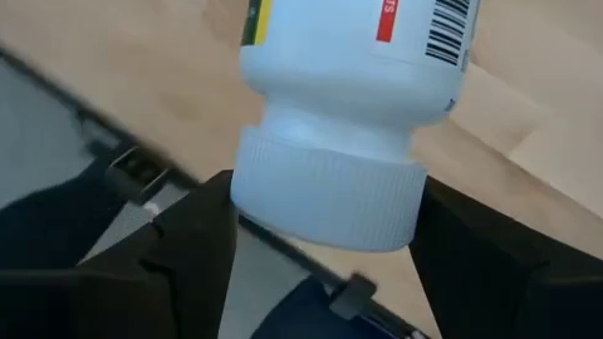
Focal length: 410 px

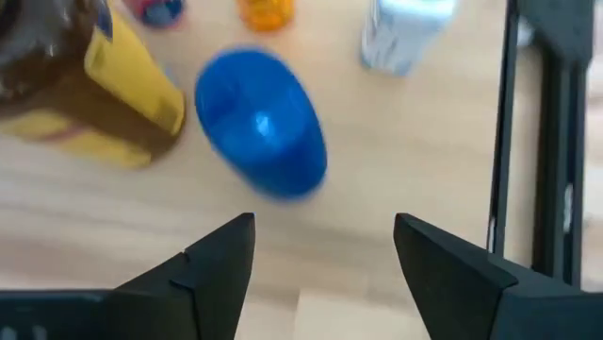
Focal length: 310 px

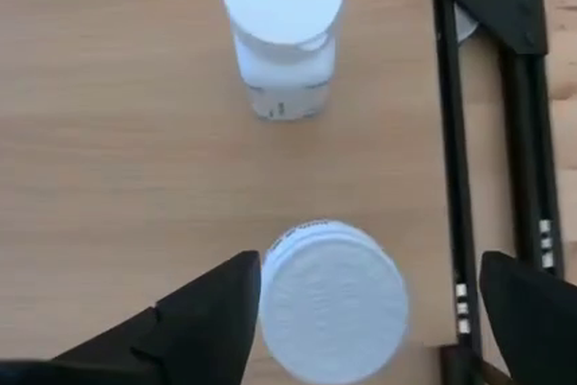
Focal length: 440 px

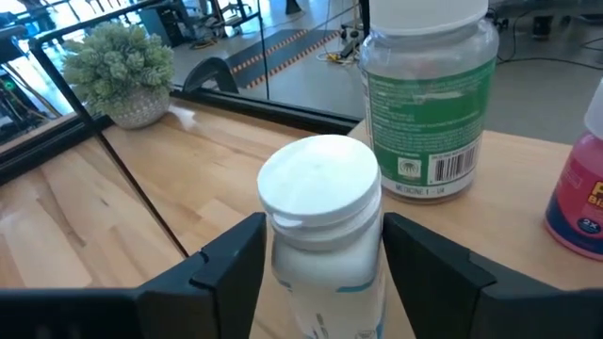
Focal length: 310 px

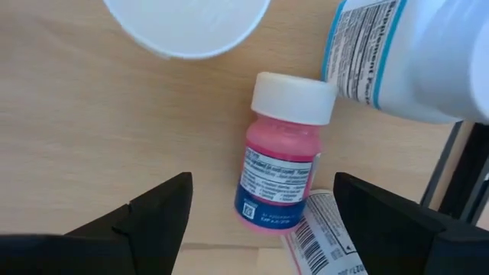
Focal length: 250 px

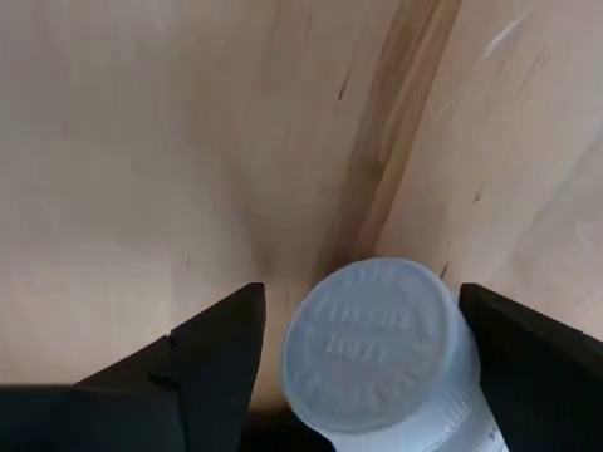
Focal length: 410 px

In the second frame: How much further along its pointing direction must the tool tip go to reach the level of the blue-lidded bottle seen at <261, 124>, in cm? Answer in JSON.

{"estimate_cm": 1.0}

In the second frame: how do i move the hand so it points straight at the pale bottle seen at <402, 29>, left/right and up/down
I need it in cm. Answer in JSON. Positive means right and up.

{"right_cm": 4.4, "up_cm": 6.9}

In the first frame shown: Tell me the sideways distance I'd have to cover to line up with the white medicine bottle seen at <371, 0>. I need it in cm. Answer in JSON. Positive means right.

{"right_cm": 0.6}

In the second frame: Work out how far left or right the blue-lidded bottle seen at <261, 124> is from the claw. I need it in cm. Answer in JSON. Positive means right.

{"right_cm": -2.4}

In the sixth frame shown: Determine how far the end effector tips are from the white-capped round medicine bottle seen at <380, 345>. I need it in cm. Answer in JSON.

{"estimate_cm": 2.5}

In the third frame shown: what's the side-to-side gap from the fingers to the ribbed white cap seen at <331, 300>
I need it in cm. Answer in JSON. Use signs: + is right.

{"right_cm": -1.1}

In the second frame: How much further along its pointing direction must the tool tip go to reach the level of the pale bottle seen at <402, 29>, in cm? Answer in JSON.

{"estimate_cm": 8.3}

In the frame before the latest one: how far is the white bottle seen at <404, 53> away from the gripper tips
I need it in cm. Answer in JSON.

{"estimate_cm": 7.0}

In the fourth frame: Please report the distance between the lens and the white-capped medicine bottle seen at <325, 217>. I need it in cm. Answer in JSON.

{"estimate_cm": 8.4}

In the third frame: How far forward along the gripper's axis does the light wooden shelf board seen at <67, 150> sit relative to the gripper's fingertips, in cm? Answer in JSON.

{"estimate_cm": 10.9}

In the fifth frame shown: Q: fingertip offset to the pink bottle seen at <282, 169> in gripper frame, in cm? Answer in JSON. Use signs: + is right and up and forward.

{"right_cm": 0.8, "up_cm": 0.2, "forward_cm": 0.7}

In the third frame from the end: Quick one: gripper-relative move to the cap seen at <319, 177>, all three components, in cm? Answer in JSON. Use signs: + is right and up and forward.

{"right_cm": -0.4, "up_cm": 2.1, "forward_cm": -0.9}

